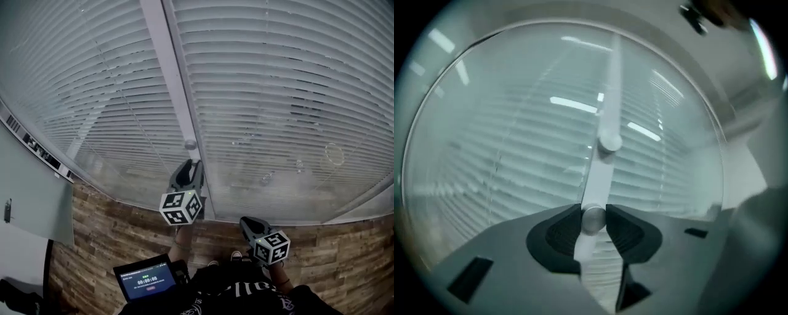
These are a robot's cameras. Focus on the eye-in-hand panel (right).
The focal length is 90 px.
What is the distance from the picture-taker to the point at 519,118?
0.501ft

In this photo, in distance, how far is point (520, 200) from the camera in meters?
0.128

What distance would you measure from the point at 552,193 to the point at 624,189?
13.2 centimetres

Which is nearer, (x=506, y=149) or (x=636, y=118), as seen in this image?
(x=506, y=149)

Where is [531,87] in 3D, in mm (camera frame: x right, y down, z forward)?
(-148, -174, 171)

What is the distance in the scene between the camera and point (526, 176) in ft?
0.468

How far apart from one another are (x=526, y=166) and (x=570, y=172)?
0.081 metres

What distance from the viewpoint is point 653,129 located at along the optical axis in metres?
0.186

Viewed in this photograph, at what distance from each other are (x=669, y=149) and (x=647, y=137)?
0.110 m

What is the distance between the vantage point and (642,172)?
0.187 m

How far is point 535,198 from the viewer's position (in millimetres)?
136

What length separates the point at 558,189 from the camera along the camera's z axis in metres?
0.145

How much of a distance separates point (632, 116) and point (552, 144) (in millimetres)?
173

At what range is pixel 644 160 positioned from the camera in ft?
0.597

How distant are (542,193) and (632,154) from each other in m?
0.178

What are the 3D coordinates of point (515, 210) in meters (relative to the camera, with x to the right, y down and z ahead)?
(-0.133, 0.093, 0.122)

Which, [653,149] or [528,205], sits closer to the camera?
[528,205]

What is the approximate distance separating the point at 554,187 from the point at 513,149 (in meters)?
0.104

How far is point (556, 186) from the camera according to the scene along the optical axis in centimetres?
14.5

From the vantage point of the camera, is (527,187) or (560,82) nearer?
(527,187)

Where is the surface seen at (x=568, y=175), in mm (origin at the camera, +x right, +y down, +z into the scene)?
(-39, 29, 153)
